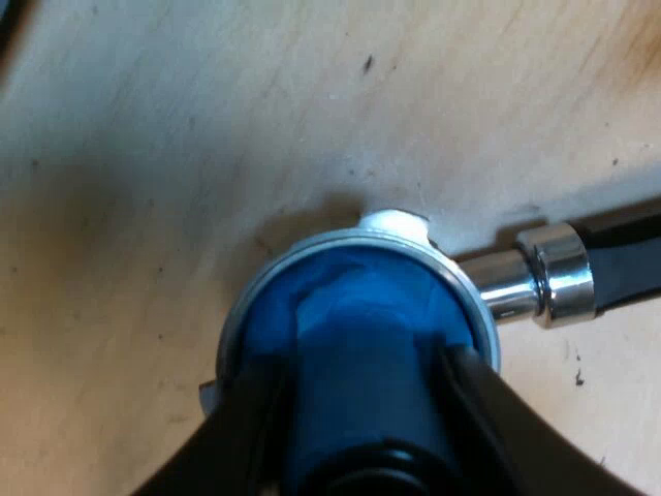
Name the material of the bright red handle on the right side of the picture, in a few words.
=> The handle is black, not red; material unclear.
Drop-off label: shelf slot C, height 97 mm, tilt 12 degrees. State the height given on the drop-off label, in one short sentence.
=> The height on the label is 97 mm.
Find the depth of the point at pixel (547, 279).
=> ~15.0 centimeters
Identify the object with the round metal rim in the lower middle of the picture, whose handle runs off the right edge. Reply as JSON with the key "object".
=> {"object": "portafilter"}
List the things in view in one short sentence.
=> A metal portafilter with a black handle, a blue object over its basket, dark gripper fingers and a pale wooden surface are in view.
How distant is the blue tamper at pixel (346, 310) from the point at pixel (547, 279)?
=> ~5.9 centimeters
